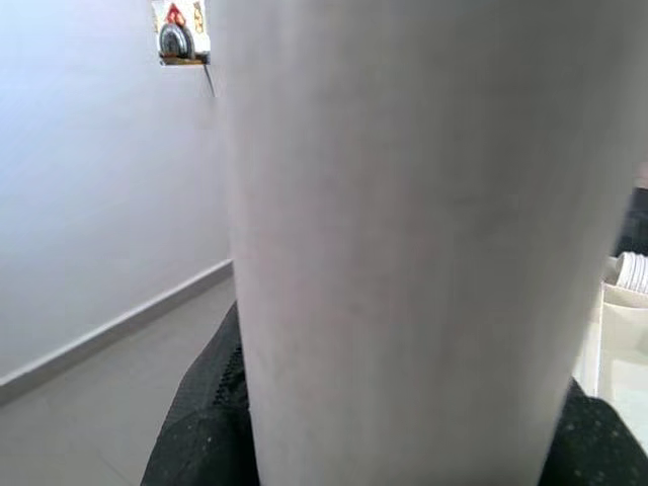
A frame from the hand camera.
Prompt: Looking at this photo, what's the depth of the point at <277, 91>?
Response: 4.4 cm

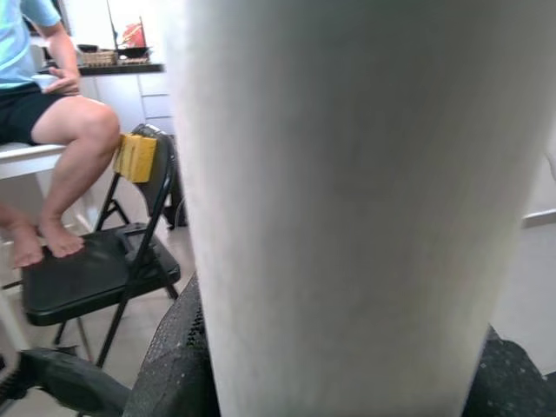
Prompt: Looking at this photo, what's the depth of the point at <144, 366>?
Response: 6.4 cm

